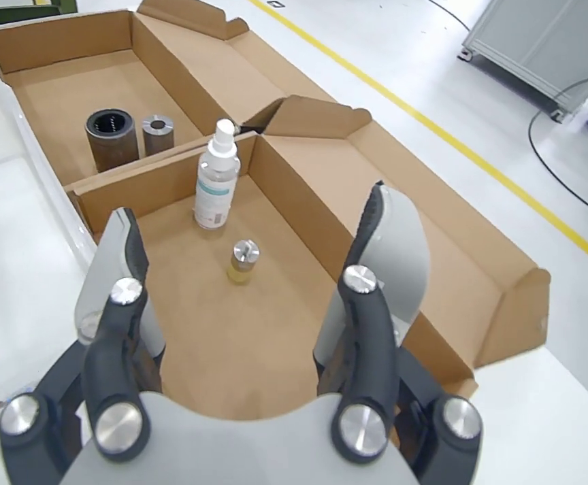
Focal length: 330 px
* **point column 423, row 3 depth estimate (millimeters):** 3336
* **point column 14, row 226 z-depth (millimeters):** 312
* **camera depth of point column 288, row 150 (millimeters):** 391
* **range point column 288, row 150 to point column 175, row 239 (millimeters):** 170
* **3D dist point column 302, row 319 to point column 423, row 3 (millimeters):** 4247
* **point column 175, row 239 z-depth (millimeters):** 356
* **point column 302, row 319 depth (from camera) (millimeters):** 354
